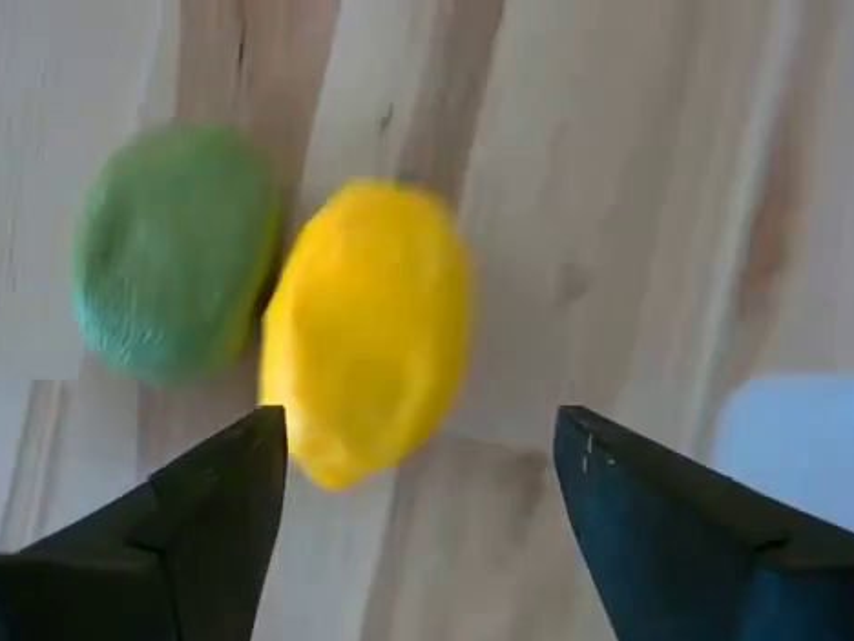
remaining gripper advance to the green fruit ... 2 cm
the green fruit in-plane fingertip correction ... Left by 5 cm, up by 3 cm
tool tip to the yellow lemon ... 3 cm
